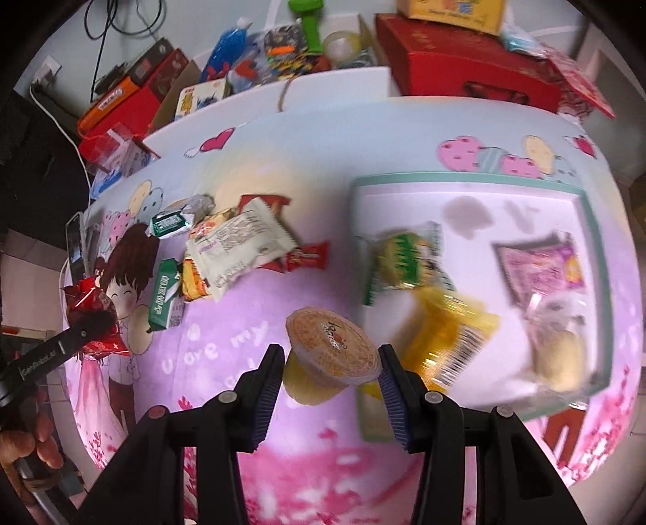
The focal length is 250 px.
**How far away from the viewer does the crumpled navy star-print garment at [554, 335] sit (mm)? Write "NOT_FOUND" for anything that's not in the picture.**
NOT_FOUND

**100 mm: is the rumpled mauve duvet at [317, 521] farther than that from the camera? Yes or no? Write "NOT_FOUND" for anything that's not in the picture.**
NOT_FOUND

